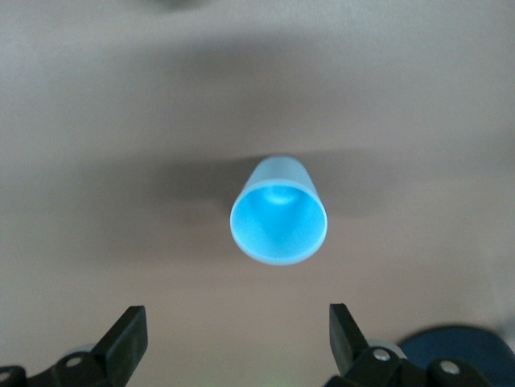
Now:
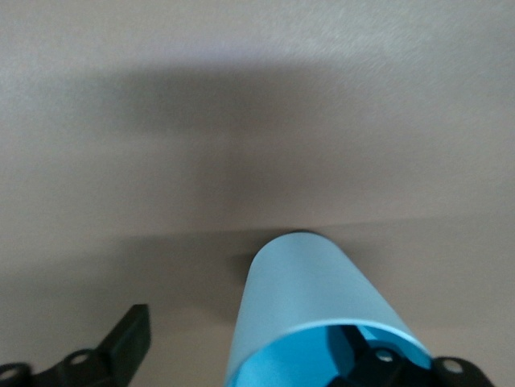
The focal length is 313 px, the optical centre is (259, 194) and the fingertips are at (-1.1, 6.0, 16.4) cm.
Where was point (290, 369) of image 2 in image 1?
[268, 233]
